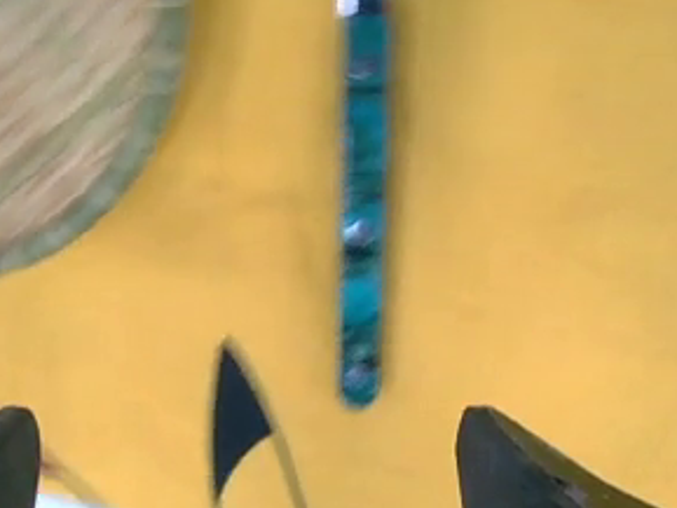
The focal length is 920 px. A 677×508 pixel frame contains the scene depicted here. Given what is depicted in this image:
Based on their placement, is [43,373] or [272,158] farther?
[43,373]

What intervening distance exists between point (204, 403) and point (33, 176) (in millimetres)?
91

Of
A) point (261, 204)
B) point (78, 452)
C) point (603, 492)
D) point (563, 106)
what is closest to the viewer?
point (603, 492)

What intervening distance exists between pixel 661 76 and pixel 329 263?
10.2 centimetres

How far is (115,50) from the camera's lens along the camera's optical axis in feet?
0.807

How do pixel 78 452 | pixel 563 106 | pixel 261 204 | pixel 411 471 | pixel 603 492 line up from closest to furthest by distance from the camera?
1. pixel 603 492
2. pixel 563 106
3. pixel 261 204
4. pixel 411 471
5. pixel 78 452

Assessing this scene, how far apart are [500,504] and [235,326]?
167 mm

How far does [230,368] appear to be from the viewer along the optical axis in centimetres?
28.9

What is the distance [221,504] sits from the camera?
31.0 cm

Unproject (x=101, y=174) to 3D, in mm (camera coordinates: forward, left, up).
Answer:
(255, 67, 22)

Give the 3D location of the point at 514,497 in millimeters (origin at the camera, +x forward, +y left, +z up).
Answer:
(120, -23, -32)

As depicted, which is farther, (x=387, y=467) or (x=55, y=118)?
(x=387, y=467)

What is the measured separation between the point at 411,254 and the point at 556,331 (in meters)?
0.047

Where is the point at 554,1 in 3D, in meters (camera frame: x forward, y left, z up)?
(0.236, -0.053, 0.063)

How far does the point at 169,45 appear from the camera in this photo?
0.779ft

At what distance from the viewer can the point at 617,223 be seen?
25.3cm

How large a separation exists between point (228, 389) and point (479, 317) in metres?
0.083

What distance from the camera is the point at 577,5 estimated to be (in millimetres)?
236

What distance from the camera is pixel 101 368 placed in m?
0.298

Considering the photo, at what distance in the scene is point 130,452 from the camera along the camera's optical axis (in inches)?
12.17

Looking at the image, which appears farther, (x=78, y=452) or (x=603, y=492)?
(x=78, y=452)

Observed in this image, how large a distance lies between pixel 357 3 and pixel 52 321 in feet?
0.467

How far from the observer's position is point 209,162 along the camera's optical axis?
266mm
